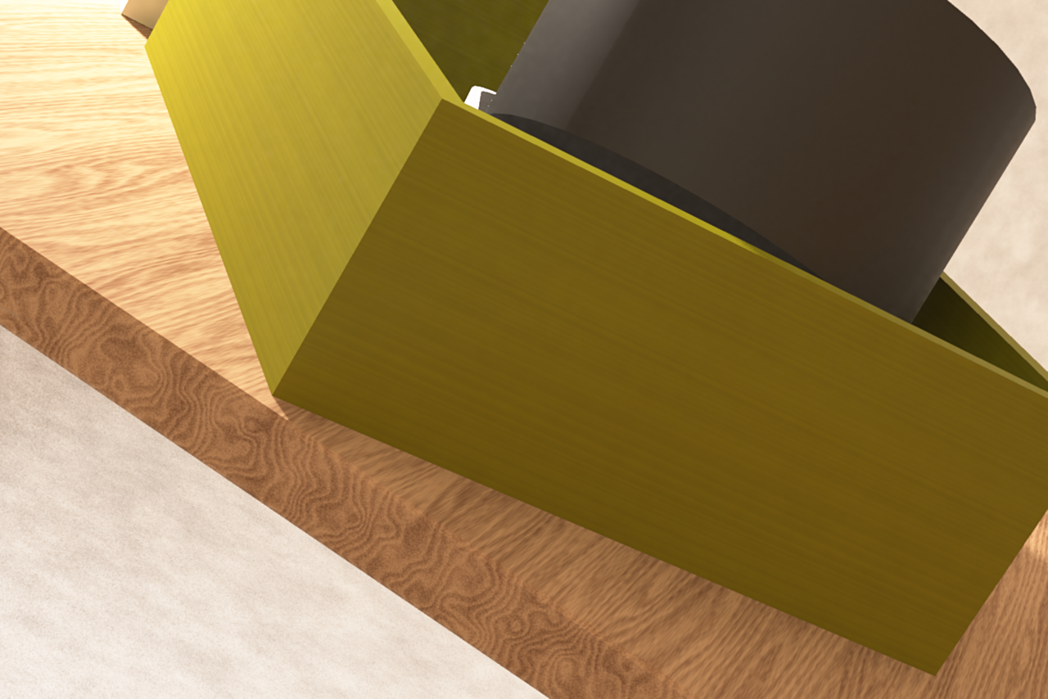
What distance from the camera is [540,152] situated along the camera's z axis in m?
0.84

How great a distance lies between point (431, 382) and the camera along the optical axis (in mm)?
865

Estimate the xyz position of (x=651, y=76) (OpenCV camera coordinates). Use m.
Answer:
(0.048, -0.103, 0.931)

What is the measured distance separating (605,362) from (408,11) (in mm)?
389

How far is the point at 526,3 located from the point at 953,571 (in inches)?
16.25

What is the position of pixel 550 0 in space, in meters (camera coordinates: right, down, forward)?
(0.011, -0.142, 1.002)

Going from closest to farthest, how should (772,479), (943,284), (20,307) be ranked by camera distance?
(20,307), (772,479), (943,284)

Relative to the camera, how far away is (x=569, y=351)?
34.38 inches

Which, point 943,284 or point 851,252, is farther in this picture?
point 943,284

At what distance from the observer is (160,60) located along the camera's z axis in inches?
45.87

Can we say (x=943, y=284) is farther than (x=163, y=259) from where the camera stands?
Yes

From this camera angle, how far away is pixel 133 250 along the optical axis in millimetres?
913

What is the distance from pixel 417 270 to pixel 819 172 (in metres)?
0.17

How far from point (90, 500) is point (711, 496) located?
2063 millimetres

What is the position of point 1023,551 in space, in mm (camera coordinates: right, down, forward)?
(253, 102, 1246)

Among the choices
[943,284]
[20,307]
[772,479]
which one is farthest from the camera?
[943,284]

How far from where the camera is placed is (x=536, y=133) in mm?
973

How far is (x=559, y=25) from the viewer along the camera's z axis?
973mm

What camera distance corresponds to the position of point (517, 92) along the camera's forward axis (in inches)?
38.28

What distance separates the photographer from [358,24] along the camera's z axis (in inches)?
36.58

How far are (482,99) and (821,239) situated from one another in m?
0.23

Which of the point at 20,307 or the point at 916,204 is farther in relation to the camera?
the point at 916,204

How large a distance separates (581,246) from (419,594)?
0.437 ft
